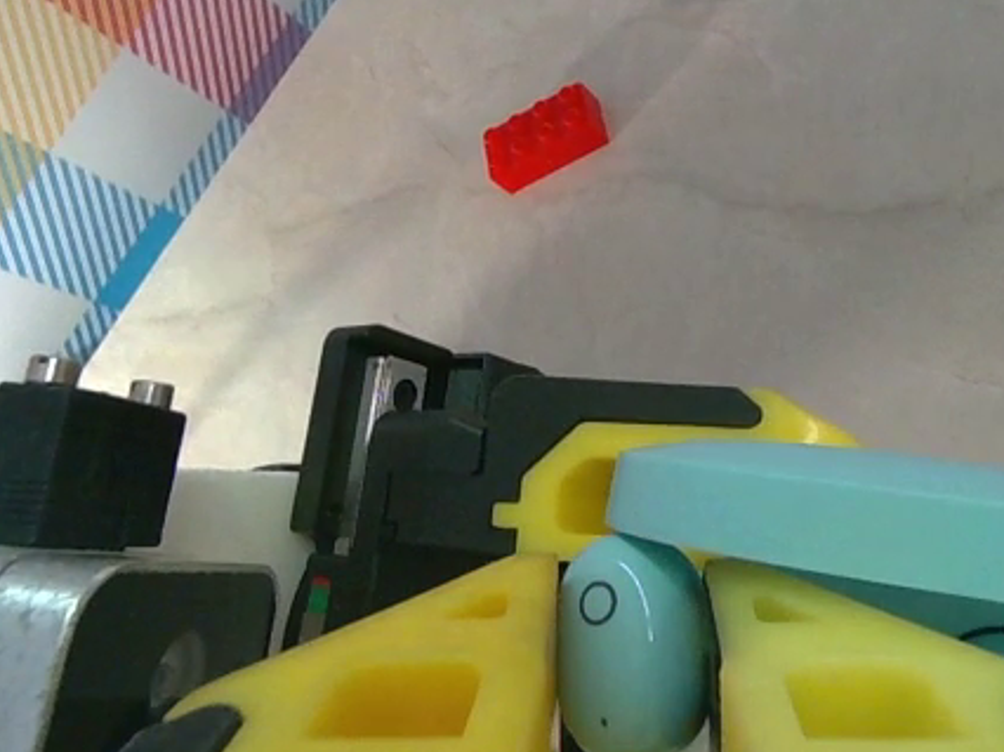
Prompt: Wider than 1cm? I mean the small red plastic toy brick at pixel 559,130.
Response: Yep.

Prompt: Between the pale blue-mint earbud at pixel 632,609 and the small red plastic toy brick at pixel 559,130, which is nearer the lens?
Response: pale blue-mint earbud

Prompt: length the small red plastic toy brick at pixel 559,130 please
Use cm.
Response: 6.7

